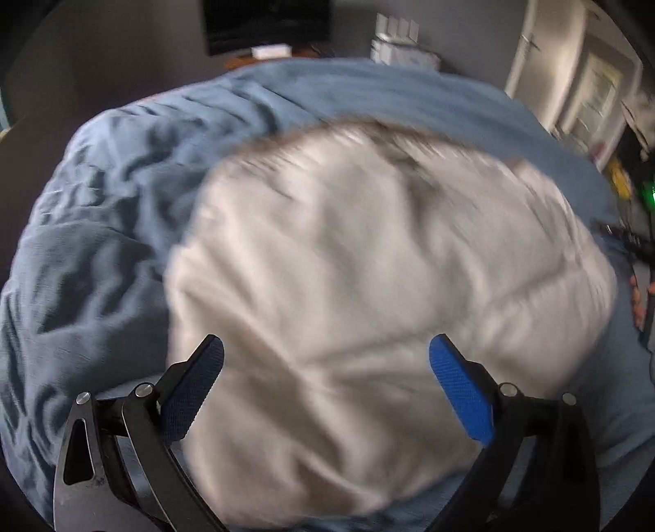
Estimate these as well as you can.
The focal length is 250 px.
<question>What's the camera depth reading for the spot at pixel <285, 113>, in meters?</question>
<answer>Roughly 0.401 meters from the viewpoint.</answer>
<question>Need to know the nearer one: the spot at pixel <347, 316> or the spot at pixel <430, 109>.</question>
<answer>The spot at pixel <347, 316> is the nearer one.</answer>
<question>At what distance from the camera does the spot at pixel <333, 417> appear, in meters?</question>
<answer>Depth: 0.128 meters.</answer>
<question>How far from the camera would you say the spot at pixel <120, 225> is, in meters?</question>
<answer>It's 0.253 meters away.</answer>
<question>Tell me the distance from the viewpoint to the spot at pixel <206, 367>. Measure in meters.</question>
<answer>0.089 meters.</answer>
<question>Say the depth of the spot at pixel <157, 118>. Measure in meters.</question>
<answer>0.368 meters from the camera.</answer>
